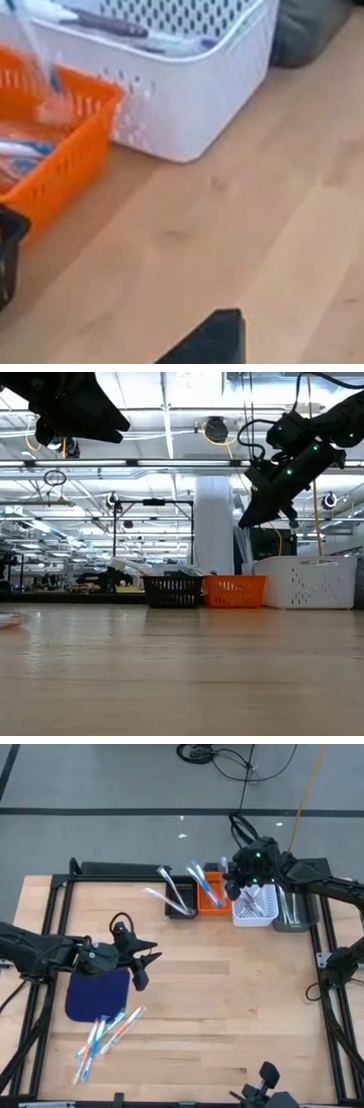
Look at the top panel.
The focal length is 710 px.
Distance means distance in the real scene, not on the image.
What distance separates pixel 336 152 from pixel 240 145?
6.5 centimetres

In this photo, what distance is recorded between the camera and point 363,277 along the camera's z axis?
1.288 ft

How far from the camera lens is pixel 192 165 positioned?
0.467 meters

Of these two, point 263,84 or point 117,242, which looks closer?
point 117,242

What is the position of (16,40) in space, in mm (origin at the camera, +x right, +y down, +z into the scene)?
(-101, -87, 455)

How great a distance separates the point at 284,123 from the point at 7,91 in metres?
0.187

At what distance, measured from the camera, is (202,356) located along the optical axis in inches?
3.41

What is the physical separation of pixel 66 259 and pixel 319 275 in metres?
0.143

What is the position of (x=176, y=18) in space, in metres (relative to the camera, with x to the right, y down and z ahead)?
(-0.003, -0.126, 0.557)

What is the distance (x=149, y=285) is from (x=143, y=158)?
10.8cm

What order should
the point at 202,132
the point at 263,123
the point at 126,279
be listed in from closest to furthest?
the point at 126,279 → the point at 202,132 → the point at 263,123

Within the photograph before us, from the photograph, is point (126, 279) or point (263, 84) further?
point (263, 84)

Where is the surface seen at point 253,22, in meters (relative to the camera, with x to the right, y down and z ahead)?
(0.047, -0.103, 0.465)

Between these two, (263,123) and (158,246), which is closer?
(158,246)

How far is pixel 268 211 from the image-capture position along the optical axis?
0.433 m

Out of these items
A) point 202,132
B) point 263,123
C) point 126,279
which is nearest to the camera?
point 126,279

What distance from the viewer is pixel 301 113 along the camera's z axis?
1.665ft

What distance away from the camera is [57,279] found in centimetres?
40.0

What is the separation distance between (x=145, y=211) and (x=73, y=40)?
109 millimetres

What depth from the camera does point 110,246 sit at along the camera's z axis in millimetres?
417

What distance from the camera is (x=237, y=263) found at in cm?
40.3

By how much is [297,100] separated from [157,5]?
13.5 cm

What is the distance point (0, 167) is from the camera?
0.429 meters
